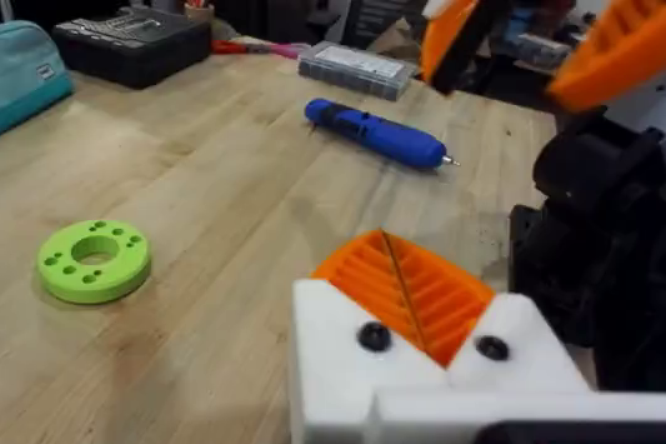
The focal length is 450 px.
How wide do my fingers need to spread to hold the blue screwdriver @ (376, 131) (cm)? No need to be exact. 4 cm
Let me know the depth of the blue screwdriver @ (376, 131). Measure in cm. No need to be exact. 60 cm
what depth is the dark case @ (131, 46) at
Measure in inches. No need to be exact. 26 in
